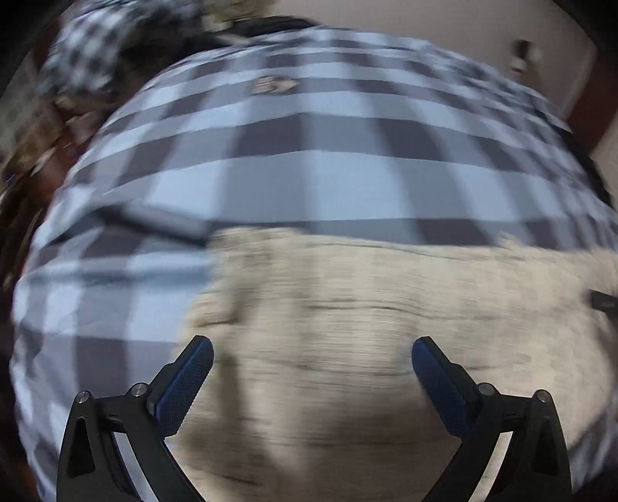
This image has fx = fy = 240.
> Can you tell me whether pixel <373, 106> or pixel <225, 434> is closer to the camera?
pixel <225, 434>
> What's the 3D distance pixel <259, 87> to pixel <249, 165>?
about 17.9 cm
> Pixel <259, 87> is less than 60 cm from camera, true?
yes
